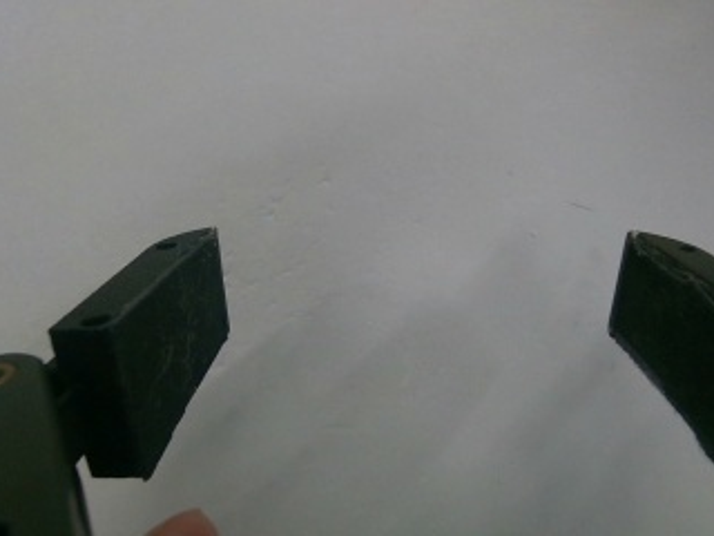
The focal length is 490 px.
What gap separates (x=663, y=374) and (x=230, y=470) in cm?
9.5

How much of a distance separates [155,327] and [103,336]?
0.010 m

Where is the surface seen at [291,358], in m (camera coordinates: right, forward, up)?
(-0.017, 0.127, -0.023)

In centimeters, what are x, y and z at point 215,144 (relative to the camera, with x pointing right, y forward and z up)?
(-4.4, 15.4, 3.9)

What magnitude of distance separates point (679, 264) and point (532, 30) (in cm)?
12.9

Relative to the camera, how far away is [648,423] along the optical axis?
11.8cm

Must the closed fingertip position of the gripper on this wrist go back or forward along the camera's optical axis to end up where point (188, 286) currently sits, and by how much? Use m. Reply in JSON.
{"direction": "back", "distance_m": 0.019}

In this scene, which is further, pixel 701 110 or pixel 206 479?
pixel 701 110

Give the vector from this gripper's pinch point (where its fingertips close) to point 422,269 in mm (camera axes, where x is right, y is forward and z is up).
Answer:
(7, 28, -5)

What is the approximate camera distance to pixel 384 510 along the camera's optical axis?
112 millimetres

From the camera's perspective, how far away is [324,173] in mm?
149

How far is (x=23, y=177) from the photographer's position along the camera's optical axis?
15.0cm

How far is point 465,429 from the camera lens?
4.66 inches

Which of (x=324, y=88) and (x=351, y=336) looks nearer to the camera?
(x=351, y=336)

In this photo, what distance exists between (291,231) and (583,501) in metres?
0.103

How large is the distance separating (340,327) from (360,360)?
0.034 feet

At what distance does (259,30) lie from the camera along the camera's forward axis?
0.173m

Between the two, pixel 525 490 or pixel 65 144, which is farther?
pixel 65 144

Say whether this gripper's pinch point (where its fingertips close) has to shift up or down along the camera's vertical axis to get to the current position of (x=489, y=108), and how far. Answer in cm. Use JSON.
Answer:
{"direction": "up", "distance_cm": 4.8}

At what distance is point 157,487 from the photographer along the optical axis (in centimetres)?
11.6

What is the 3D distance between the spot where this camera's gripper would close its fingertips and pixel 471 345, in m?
0.037

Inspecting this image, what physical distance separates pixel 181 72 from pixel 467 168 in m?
0.101

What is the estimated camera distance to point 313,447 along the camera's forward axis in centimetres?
11.8

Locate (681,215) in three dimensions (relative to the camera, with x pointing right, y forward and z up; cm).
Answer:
(9.9, 14.1, 1.6)

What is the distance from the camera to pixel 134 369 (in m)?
0.072
